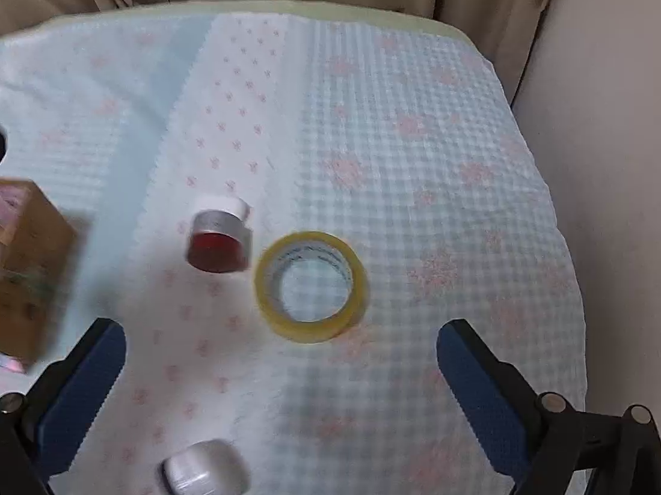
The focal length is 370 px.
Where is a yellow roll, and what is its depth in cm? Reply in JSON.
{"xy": [309, 245], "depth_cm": 31.7}
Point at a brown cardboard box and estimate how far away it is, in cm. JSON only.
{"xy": [5, 318], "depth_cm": 24.6}
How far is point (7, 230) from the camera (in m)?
0.356
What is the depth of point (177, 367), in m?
0.291
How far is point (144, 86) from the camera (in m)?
0.504
